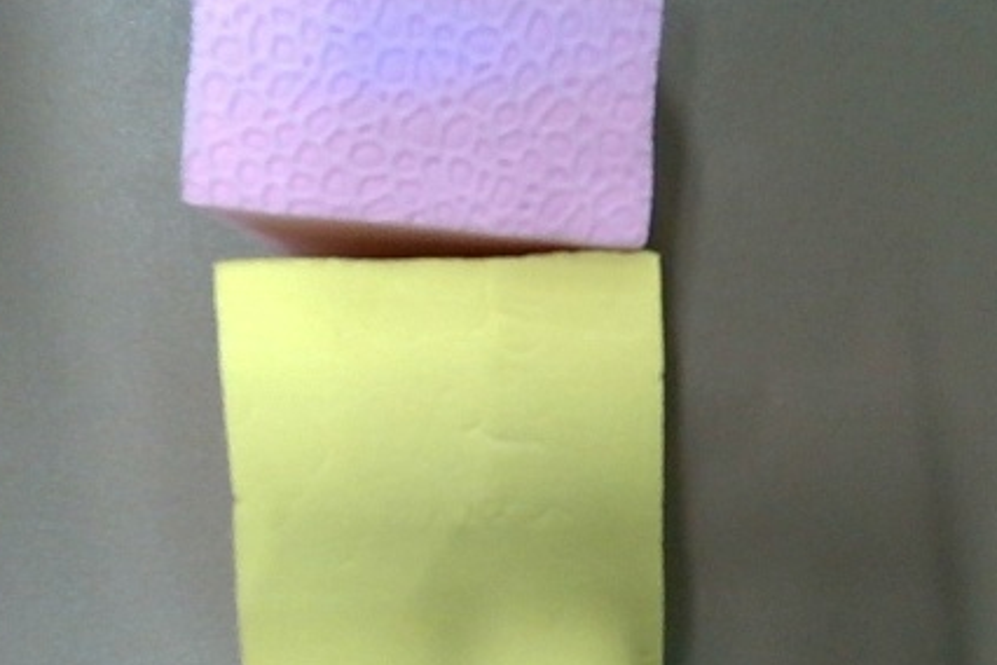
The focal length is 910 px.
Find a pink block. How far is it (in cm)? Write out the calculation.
Location: (424, 59)
Opposite edges: (190, 67), (654, 67)
Apparent span = 654 − 190 = 464 px
Actual span ≈ 5.7 cm
Depth = focal length × actual span ÷ apparent span = 910 × 5.7 ÷ 464 = 11.2 cm
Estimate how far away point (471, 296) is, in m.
0.119
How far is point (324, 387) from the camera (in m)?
0.119
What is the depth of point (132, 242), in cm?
17.0
